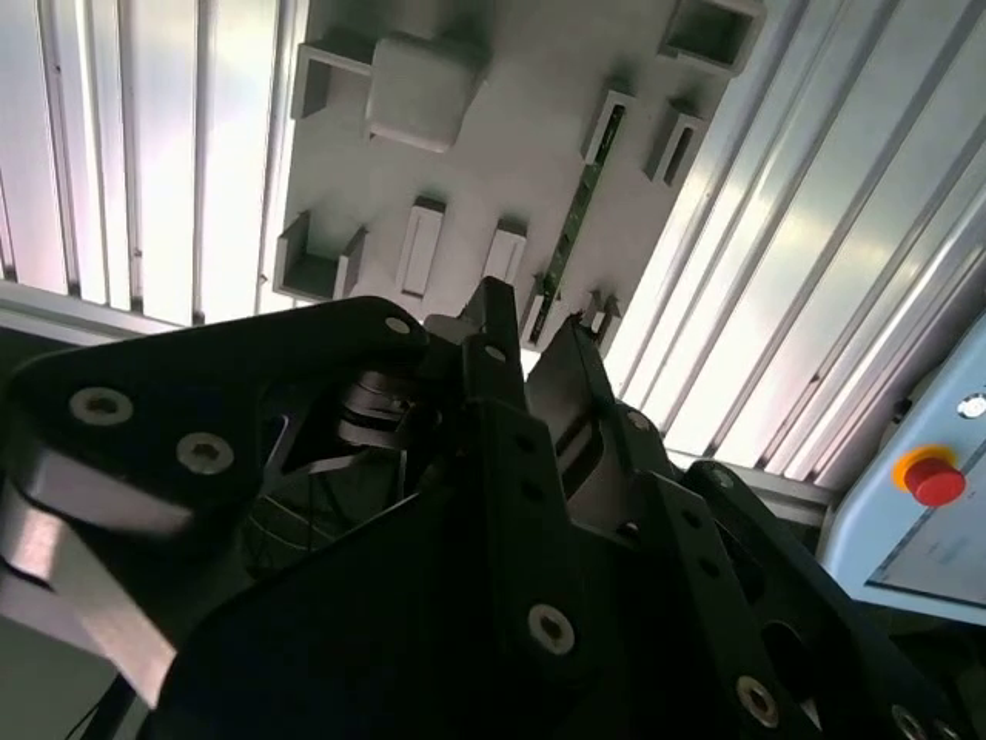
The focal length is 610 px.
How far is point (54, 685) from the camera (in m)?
1.46
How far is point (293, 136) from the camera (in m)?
0.32
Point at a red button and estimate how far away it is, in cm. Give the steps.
Pixel: (935, 484)
Edges: (917, 499), (950, 466)
Apparent size = sqrt((950 - 917)^2 + (499 - 466)^2) = 47 px
Actual size ≈ 2.7 cm
Depth = focal length * actual size / apparent size = 610 * 2.7 / 47 = 35.0 cm
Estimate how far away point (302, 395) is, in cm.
9.1
